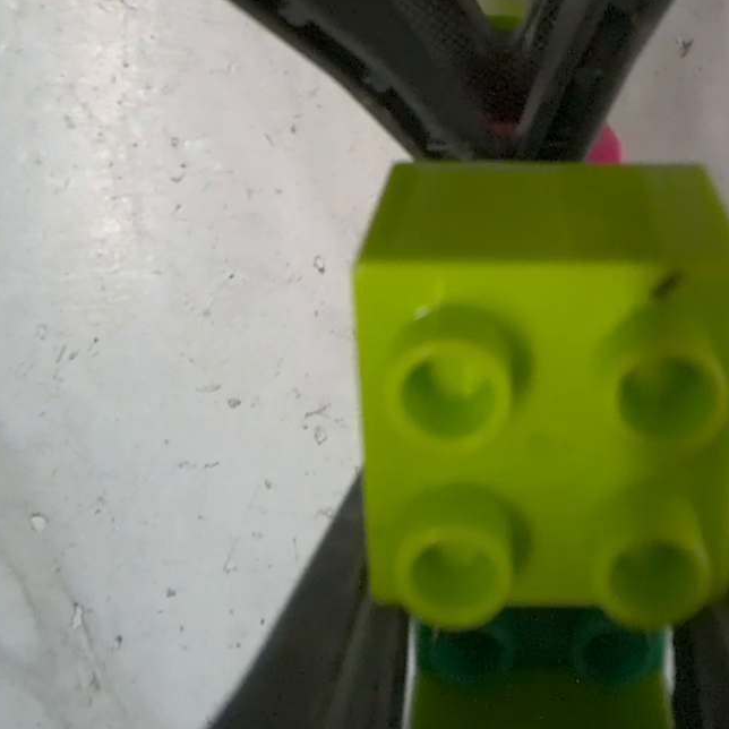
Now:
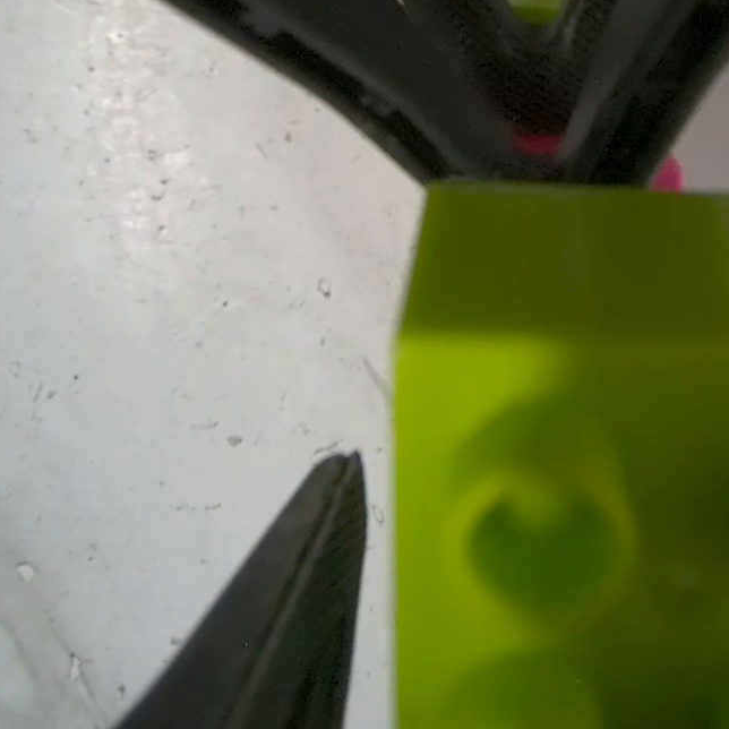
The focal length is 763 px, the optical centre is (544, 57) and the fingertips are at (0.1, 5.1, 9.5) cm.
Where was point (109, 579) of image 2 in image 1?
[114, 531]
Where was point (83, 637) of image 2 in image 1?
[86, 587]
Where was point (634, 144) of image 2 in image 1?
[573, 122]
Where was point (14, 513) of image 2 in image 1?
[31, 466]
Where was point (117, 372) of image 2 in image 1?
[132, 337]
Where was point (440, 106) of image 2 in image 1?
[424, 87]
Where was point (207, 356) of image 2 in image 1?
[213, 323]
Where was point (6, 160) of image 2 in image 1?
[46, 142]
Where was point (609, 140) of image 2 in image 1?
[552, 118]
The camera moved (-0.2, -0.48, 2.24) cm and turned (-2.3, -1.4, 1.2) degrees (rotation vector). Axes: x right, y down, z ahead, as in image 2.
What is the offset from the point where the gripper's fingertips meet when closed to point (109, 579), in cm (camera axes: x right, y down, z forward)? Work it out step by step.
Same point in image 1: (114, 531)
Lens distortion: small
Without the rotation = (114, 531) rotated by (2.3, 1.4, -1.2) degrees = (157, 492)
Disparity in y = 492 - 579 = -87 px
Pixels from centre = 492 - 57 = 435 px
Depth = (focal length × move down - pixels from centre × move ahead) / disparity = (763 × (-0.48) - 435 × 2.24) / (-87) = (-366.24 - 974.4) / (-87) = -1340.64 / (-87) = 15.4 cm
Right of the camera ≈ -8.8 cm
Down from the camera ≈ 9.8 cm
From the fingertips = (right, down, depth) - fingertips = (-8.8, 9.8, 15.4) - (0.1, 5.1, 9.5) = (-8.9, 4.7, 5.9) cm
Between the fingers? no
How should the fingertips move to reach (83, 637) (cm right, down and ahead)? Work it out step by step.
Same point in image 1: (86, 587)
Lens distortion: small
Without the rotation = (86, 587) rotated by (2.3, 1.4, -1.2) degrees = (133, 545)
Disparity in y = 545 - 637 = -92 px
Pixels from centre = 545 - 57 = 488 px
Depth = (focal length × move down - pixels from centre × move ahead) / disparity = (763 × (-0.48) - 488 × 2.24) / (-92) = (-366.24 - 1093.12) / (-92) = -1459.36 / (-92) = 15.9 cm
Right of the camera ≈ -9.6 cm
Down from the camera ≈ 11.3 cm
From the fingertips = (right, down, depth) - fingertips = (-9.6, 11.3, 15.9) - (0.1, 5.1, 9.5) = (-9.7, 6.2, 6.4) cm
Between the fingers? no
